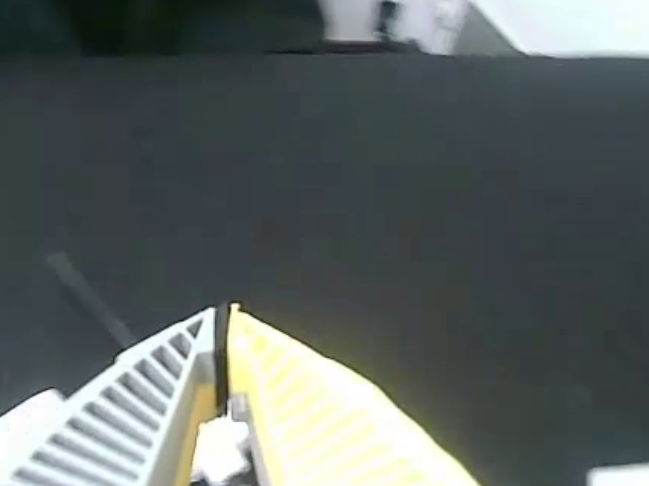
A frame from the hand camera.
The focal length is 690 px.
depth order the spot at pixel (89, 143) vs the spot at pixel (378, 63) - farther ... the spot at pixel (378, 63)
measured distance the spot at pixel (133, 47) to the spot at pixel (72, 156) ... 15.8 cm
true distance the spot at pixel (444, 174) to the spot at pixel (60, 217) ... 20.4 cm
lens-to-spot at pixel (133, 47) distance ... 48.0 cm
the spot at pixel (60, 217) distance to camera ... 32.0 cm
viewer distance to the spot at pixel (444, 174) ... 38.7 cm
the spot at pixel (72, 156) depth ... 35.3 cm
